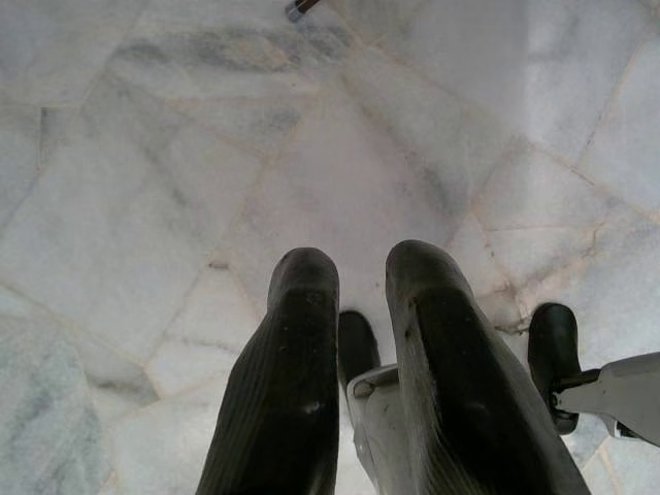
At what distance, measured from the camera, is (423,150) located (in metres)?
0.67

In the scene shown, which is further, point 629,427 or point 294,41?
point 294,41

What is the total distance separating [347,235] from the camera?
662mm

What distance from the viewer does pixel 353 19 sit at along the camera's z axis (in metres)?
0.68

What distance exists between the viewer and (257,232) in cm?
66.4

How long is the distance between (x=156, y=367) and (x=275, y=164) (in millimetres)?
373

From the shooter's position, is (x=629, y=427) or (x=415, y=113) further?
(x=415, y=113)

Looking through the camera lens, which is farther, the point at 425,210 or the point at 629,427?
the point at 425,210

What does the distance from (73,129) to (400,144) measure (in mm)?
533

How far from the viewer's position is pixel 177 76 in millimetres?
681

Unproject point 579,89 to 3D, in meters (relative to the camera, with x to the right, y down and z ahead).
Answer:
(0.399, -0.255, 0.675)

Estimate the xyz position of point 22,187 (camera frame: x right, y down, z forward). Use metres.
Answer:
(-0.506, -0.096, 0.676)

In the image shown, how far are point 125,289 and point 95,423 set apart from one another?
21.5 centimetres

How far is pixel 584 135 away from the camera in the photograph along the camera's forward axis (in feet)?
2.20

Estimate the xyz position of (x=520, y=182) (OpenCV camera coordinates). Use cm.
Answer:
(29.8, -10.2, 66.5)

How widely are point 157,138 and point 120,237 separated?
170 mm

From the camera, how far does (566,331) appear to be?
631 mm

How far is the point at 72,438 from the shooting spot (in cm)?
65.4

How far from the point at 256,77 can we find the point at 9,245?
1.581 ft

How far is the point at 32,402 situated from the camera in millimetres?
657

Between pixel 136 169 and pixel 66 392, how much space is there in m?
0.37
